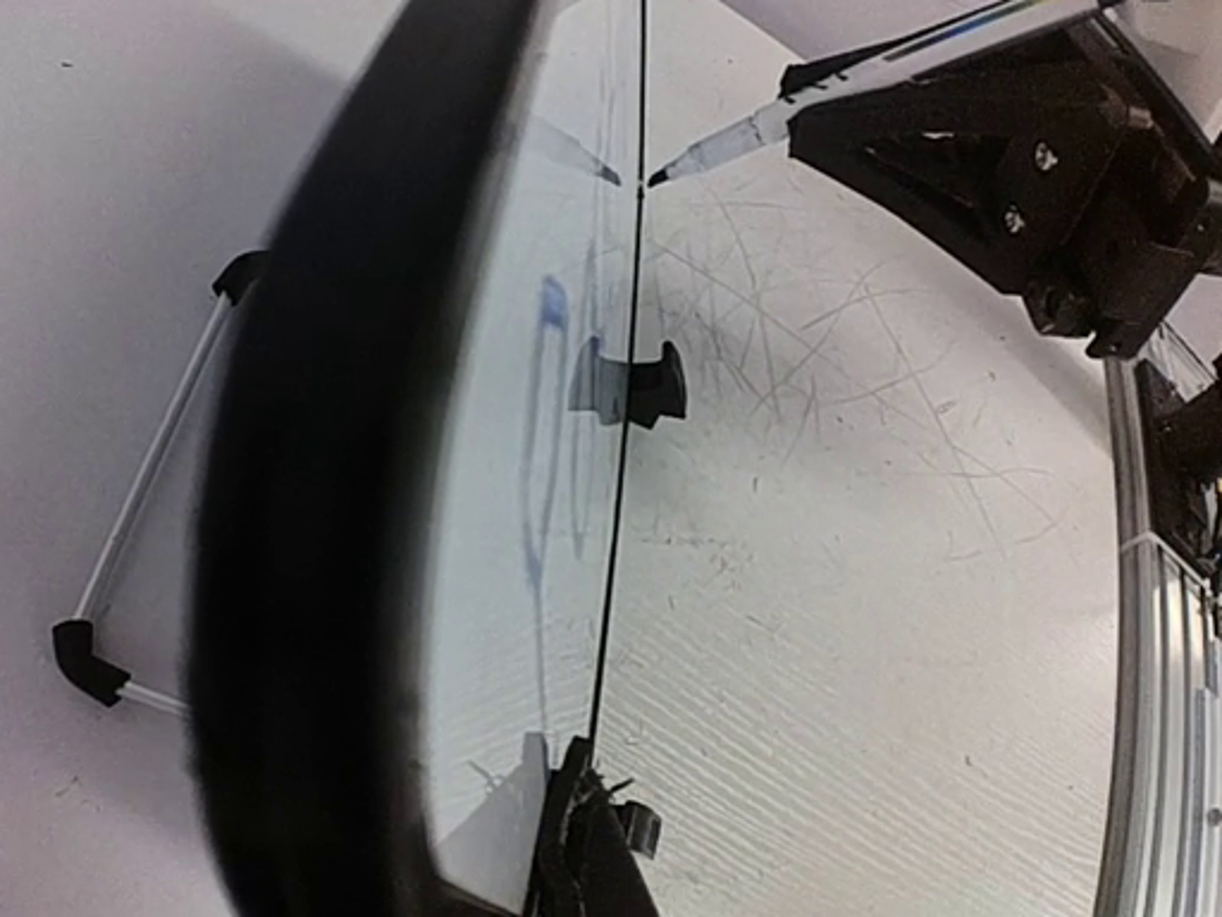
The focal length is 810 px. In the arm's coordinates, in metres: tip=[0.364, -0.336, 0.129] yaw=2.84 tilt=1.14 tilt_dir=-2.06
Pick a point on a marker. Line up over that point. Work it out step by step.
Marker: pixel (855, 79)
Going straight down, the gripper lands at: (354, 858)
Error right in the image ≈ 0.073 m
Error up in the image ≈ 0.152 m
Image right, in the arm's axes = (cos(yaw), sin(yaw)) = (cos(2.84), sin(2.84)) = (-0.955, 0.297)
Image up, in the arm's axes = (-sin(yaw), cos(yaw)) = (-0.297, -0.955)
Move = error right · image right + error up · image up = 0.073 · (-0.955, 0.297) + 0.152 · (-0.297, -0.955) = (-0.115, -0.123) m
Target = tip + move = (0.364, -0.336) + (-0.115, -0.123) = (0.249, -0.459) m
Distance to move = √((-0.115)² + (-0.123)²) = 0.168 m
Lined up already (within 0.02 m)? 0.168 ≥ 0.02, so no
